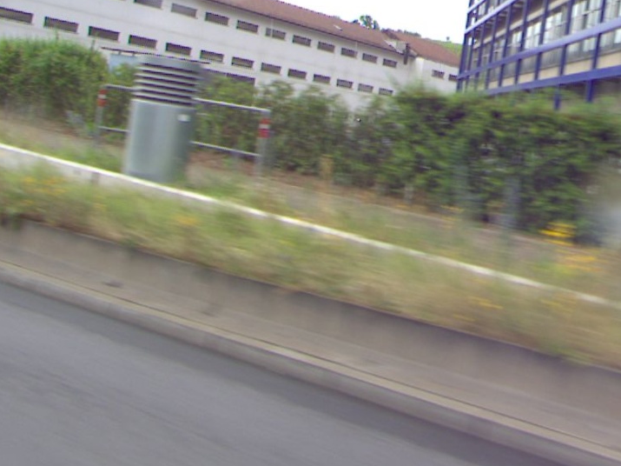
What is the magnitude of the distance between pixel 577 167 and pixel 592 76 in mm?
11162

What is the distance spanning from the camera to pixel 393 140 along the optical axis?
47.6 ft

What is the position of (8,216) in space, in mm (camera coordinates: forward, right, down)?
(9006, -2829, -174)

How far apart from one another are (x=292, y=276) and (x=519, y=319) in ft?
6.80

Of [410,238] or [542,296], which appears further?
[410,238]

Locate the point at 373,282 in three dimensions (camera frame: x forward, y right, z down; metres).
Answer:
(6.43, 0.48, 0.35)

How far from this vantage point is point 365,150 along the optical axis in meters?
15.0

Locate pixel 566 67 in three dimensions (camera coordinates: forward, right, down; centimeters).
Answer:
(2793, 868, -539)

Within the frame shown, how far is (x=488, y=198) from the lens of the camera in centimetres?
1317

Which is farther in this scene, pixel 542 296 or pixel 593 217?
pixel 593 217

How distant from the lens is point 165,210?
9.02 meters

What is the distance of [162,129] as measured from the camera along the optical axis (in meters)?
11.5

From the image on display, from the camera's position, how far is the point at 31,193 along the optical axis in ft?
29.7

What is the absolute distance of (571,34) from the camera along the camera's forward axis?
25.4 metres

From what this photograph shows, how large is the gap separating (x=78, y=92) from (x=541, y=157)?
1250cm

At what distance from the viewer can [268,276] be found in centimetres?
698

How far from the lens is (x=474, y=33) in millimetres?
46527

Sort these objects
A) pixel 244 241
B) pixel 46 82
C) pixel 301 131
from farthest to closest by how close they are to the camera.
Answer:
pixel 46 82
pixel 301 131
pixel 244 241

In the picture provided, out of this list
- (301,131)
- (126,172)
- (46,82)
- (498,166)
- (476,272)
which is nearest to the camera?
(476,272)

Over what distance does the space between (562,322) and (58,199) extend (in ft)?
18.9

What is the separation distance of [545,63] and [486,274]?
2544 cm

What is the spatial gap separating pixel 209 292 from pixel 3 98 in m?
17.8

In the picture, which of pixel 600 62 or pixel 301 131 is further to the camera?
pixel 600 62
